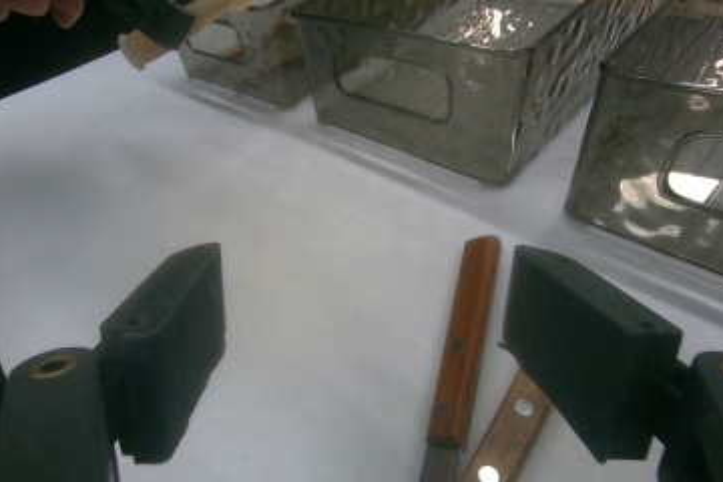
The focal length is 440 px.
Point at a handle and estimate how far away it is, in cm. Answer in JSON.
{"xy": [450, 416], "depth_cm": 14.7}
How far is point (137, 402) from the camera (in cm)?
6.7
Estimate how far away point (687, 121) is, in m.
0.154
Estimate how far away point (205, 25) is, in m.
0.240
